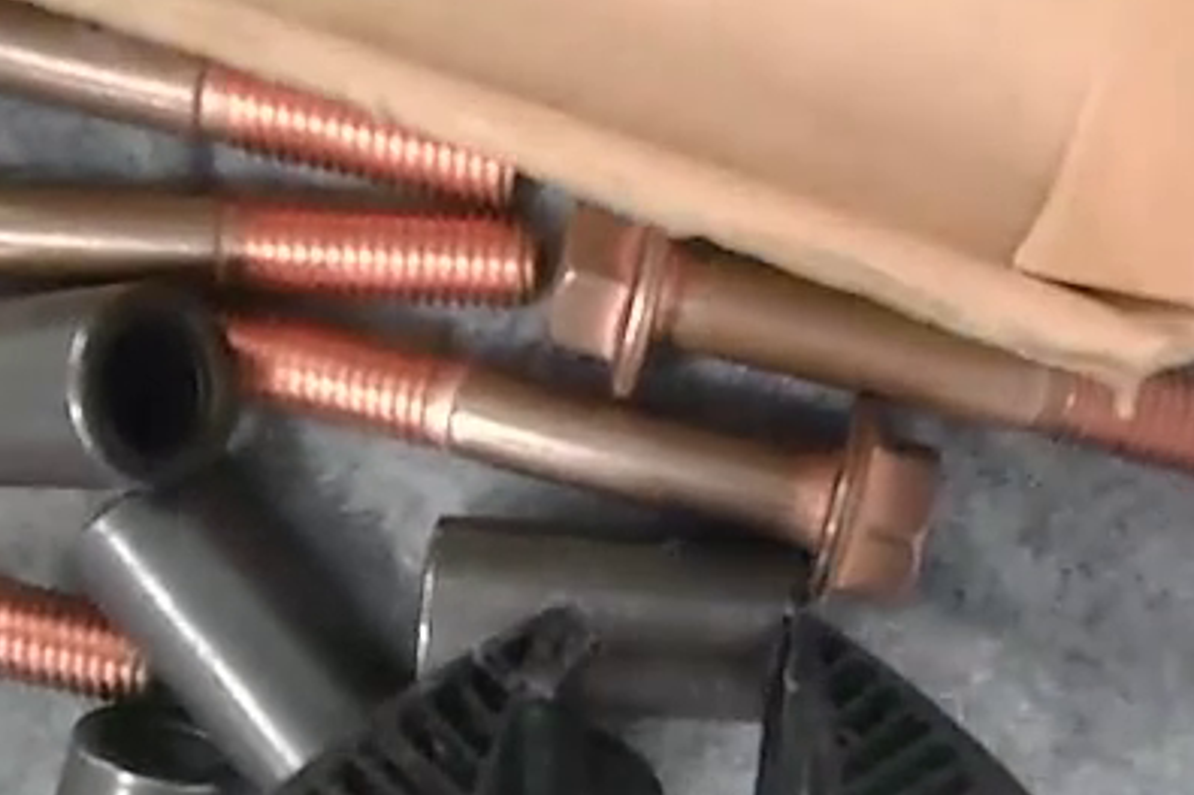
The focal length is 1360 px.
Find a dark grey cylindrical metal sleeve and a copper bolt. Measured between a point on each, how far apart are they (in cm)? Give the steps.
Dark grey cylindrical metal sleeve: pixel (95, 385), depth ~ 11.4 cm
Copper bolt: pixel (639, 288), depth ~ 12.0 cm
Offset across the image ~ 4.6 cm
Depth offset = 12.0 - 11.4 = 0.6 cm
Straight-line distance = sqrt(offset across the image**2 + depth offset**2) = sqrt(4.6**2 + 0.6**2) = 4.6 cm
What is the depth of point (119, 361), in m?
0.12
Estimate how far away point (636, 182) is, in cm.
9.4
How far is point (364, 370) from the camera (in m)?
0.13
